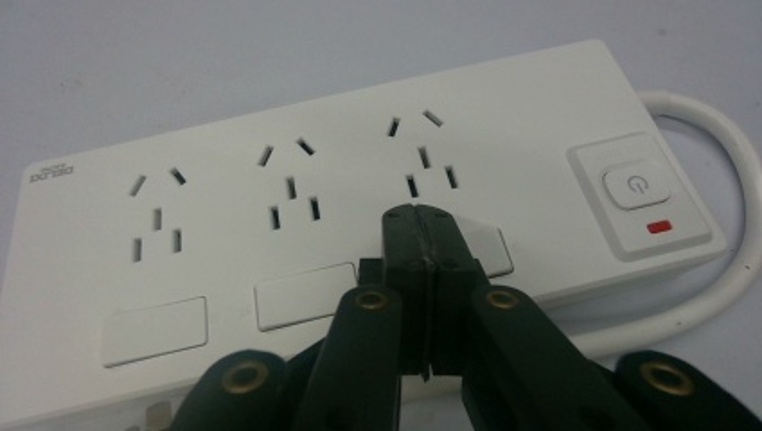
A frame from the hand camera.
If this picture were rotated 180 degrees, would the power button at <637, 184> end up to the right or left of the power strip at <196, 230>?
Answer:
left
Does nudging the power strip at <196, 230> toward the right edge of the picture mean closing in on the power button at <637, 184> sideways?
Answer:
yes
